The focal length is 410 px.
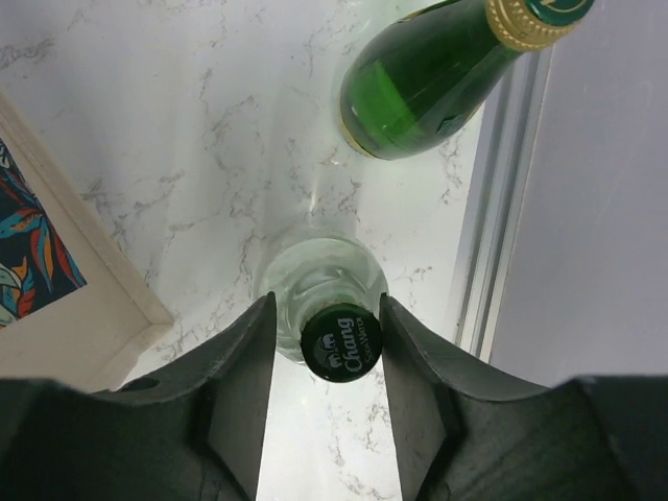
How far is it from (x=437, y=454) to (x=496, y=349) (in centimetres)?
33.5

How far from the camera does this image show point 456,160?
1.009ft

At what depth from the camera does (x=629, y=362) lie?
9.75 inches

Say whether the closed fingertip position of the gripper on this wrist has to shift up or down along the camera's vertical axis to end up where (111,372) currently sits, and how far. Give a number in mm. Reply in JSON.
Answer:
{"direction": "down", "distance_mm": 48}

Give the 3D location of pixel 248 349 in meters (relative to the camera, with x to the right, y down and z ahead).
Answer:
(-0.021, 0.025, 0.104)

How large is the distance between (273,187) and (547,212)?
22.6 cm

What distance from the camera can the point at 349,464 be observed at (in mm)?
324

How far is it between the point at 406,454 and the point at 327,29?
27.3 cm

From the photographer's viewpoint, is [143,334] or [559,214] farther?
[559,214]

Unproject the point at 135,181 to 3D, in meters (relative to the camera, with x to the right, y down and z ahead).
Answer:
(-0.133, -0.047, 0.273)

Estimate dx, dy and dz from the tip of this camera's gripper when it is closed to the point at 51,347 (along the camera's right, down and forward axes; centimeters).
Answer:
(-13.6, 2.6, 4.9)

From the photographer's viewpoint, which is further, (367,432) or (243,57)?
(367,432)

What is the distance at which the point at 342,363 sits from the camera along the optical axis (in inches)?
5.54

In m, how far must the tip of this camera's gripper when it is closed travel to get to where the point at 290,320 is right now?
0.020

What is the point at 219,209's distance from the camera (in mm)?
283

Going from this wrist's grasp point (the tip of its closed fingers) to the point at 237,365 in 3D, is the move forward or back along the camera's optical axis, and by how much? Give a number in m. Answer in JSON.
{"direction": "back", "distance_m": 0.058}

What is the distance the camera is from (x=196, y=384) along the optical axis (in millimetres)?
73

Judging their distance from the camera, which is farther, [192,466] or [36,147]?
[36,147]

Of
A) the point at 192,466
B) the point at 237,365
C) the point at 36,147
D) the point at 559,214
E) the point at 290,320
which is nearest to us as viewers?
the point at 192,466

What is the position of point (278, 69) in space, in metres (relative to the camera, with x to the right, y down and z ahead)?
(-0.037, -0.125, 0.279)

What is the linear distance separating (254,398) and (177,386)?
0.042 meters

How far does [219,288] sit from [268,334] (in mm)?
167

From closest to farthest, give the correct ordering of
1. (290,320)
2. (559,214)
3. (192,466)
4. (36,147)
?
(192,466), (290,320), (36,147), (559,214)

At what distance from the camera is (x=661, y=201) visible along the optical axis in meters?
0.242

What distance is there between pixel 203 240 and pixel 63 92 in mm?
128

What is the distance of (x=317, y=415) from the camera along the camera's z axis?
1.032ft

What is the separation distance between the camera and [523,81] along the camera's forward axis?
1.118ft
